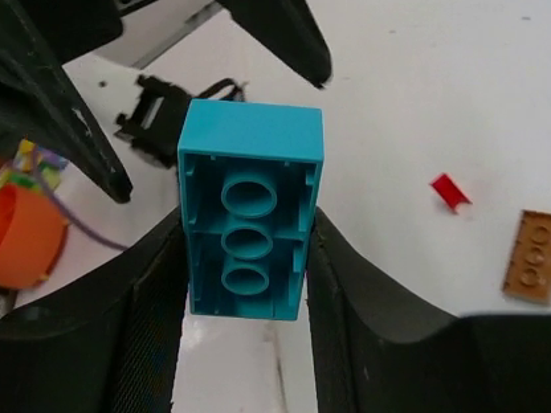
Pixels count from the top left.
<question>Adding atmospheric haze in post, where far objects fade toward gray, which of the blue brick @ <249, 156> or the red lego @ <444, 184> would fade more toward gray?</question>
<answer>the red lego</answer>
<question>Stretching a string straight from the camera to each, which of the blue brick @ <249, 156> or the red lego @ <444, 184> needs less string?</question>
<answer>the blue brick</answer>
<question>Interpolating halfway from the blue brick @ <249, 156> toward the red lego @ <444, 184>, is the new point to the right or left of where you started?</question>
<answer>right</answer>
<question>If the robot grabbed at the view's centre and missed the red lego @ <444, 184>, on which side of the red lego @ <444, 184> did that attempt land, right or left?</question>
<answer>left</answer>
